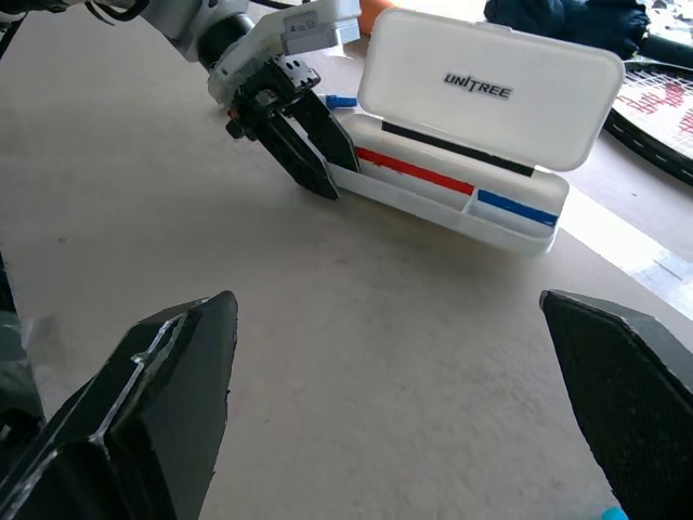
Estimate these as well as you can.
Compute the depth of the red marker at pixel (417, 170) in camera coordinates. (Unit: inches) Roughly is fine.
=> about 12 in
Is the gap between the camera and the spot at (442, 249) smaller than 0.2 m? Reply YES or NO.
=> NO
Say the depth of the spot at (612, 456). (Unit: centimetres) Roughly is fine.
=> about 7 cm
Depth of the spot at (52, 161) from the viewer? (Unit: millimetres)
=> about 317 mm
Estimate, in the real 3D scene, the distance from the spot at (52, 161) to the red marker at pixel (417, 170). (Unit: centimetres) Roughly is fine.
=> about 27 cm
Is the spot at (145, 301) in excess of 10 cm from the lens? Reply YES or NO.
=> YES
